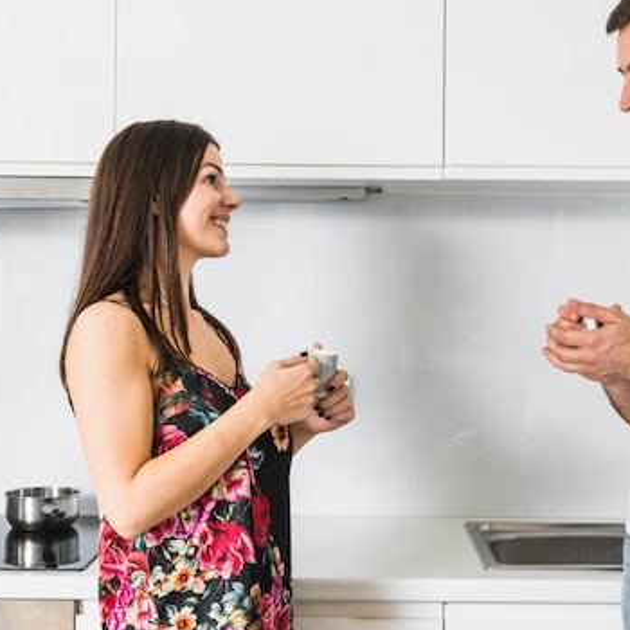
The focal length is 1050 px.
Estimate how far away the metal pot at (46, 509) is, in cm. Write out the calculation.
Opposite edges: (5, 509), (80, 509)
Actual size ≈ 14.6 cm
Size in pixels = 80 - 5 = 75 px
Depth = focal length * actual size / size in pixels = 1050 * 14.6 / 75 = 204.4 cm
